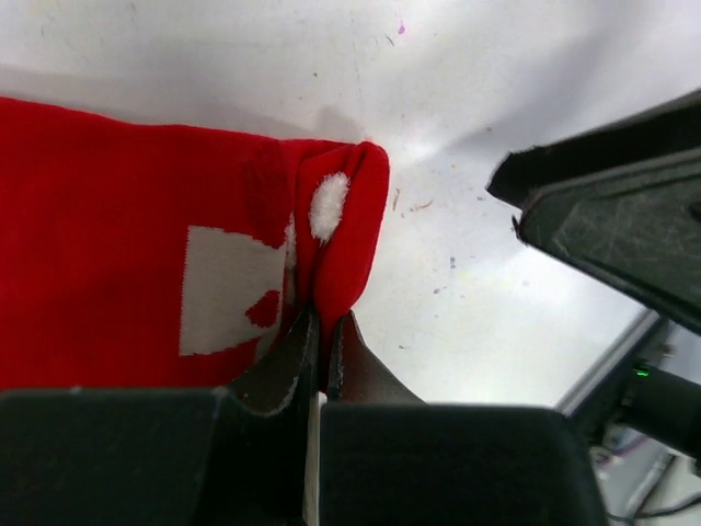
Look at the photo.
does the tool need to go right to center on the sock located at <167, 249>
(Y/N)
N
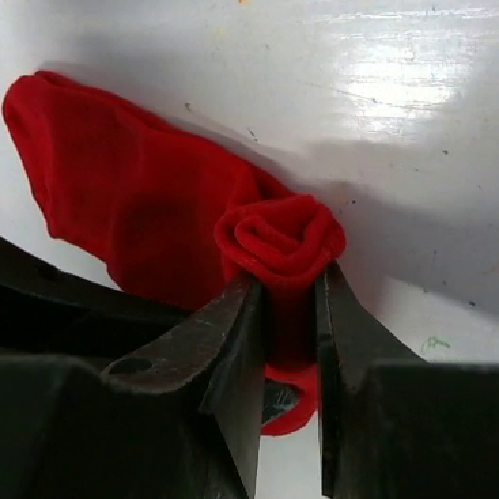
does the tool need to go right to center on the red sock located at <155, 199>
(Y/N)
N
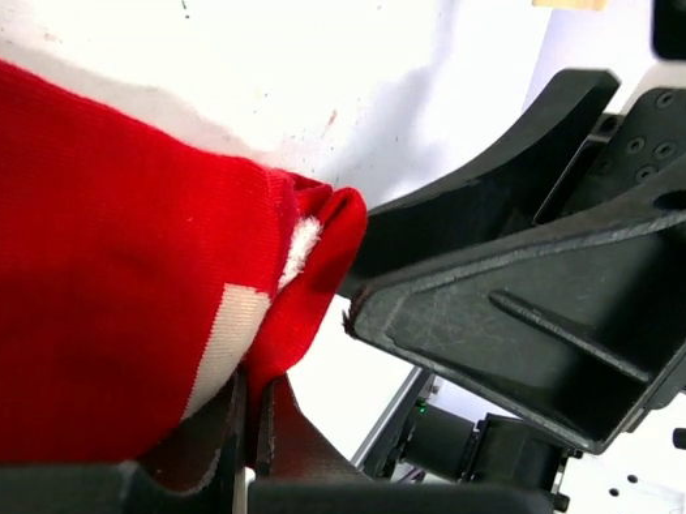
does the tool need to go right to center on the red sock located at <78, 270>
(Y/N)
N
